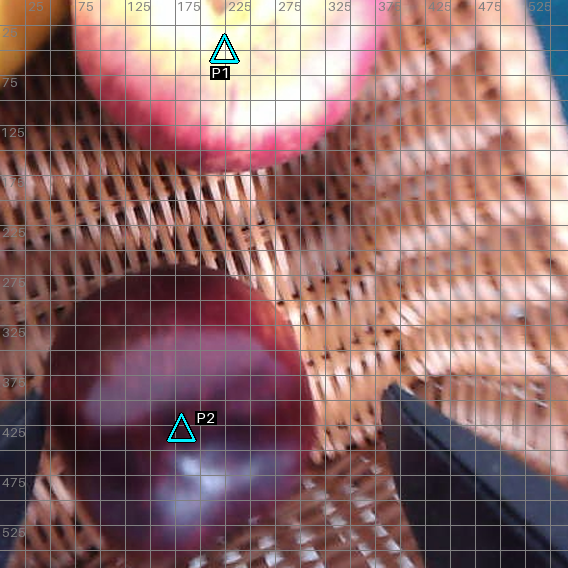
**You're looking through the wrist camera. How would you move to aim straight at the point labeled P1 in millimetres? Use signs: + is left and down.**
-1, -68

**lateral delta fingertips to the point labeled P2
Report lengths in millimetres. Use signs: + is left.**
+8

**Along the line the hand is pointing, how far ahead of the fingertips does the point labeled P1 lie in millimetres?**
20

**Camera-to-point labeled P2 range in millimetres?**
117

